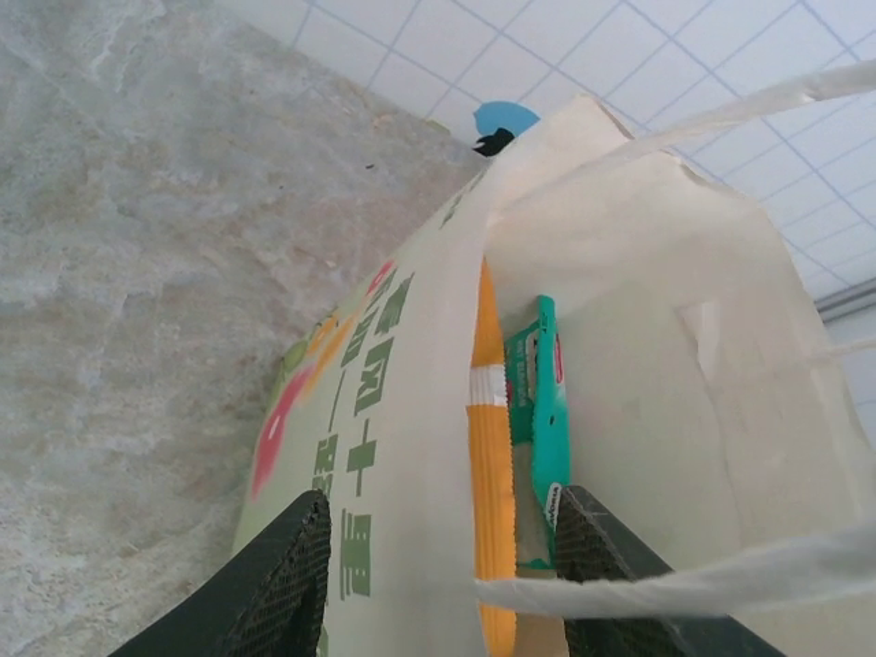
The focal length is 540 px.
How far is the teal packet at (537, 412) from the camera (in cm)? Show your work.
Actual size ≈ 12.2 cm
Edge pixels: (532, 324), (548, 568)
Size in the image = √((548 − 532)² + (568 − 324)²) = 245 px
Depth = focal length × actual size / size in the image = 540 × 12.2 / 245 = 26.9 cm
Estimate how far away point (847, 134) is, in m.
0.575
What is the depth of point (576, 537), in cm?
8.2
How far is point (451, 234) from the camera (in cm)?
14.1
